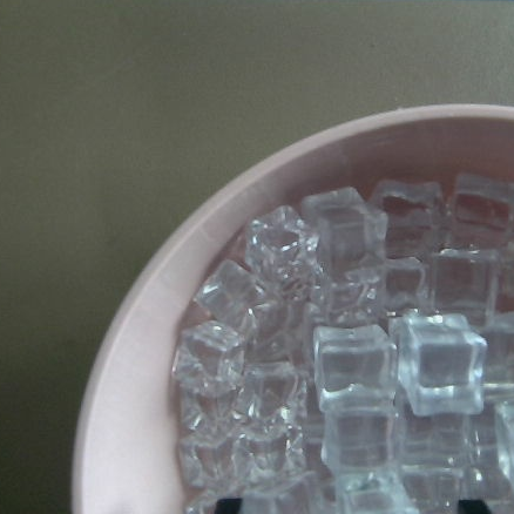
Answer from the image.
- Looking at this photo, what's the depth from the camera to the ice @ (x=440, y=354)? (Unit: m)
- 0.176 m
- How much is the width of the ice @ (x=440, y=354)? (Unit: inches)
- 1.1 in
